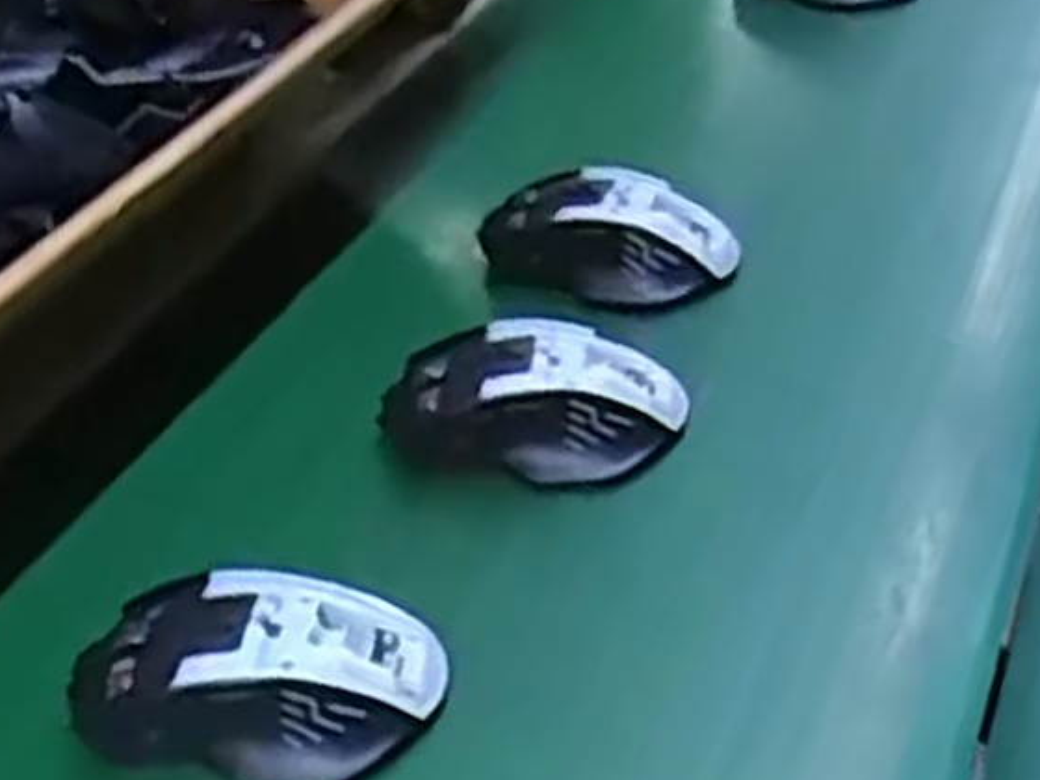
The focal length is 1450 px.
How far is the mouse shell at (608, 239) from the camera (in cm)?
65.9
